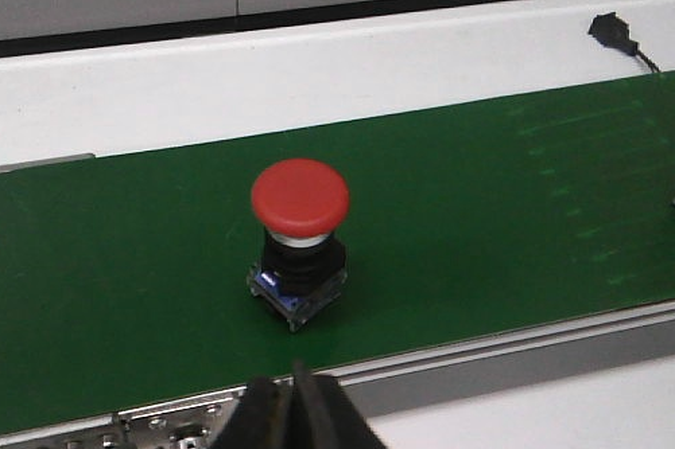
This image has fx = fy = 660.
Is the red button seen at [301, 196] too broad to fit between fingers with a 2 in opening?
no
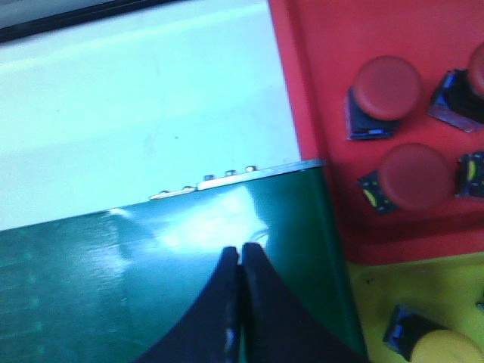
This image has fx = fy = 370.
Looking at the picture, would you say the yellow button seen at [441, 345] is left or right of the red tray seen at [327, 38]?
right
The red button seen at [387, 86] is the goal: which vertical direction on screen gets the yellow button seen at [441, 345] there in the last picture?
up
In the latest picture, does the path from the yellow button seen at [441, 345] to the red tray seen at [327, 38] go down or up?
up
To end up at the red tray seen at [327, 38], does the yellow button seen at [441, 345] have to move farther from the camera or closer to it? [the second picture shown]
farther
